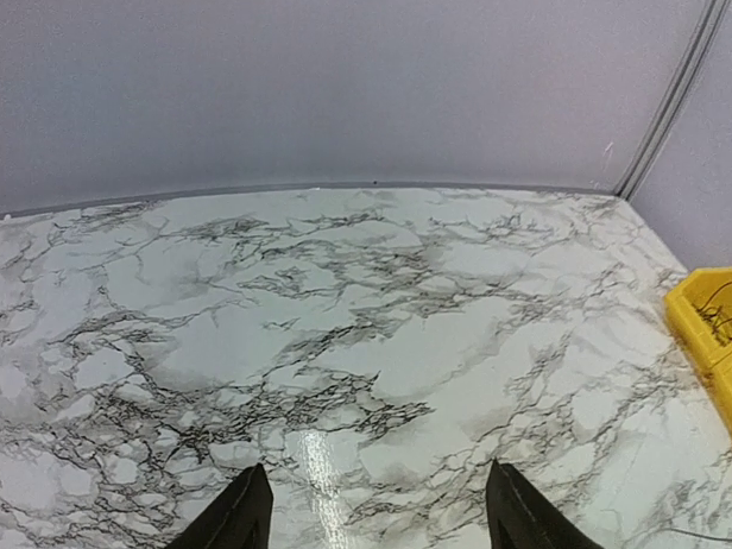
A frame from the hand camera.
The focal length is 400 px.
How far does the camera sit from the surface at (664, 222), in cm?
It's roughly 63.8 cm from the lens.

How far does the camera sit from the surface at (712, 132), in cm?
It's roughly 50.3 cm from the lens.

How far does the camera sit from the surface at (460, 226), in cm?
It's roughly 51.0 cm from the lens.

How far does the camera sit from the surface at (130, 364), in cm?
It's roughly 30.6 cm from the lens.

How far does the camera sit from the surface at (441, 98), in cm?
It's roughly 49.7 cm from the lens.

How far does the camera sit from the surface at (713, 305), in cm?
It's roughly 45.1 cm from the lens.

